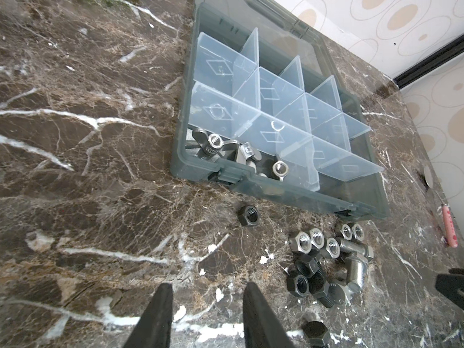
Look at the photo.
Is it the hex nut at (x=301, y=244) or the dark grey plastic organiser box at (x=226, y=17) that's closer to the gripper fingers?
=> the hex nut
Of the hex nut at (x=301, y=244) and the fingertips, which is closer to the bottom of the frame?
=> the fingertips
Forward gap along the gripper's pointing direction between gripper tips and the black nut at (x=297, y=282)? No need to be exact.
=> 9 cm
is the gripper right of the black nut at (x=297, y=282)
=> no
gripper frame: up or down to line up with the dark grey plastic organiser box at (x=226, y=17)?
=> up
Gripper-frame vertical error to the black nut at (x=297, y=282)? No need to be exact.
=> 11 cm down
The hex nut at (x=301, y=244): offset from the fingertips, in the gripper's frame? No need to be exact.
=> 12 cm right, 9 cm down, 13 cm forward
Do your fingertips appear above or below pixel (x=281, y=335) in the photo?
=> above
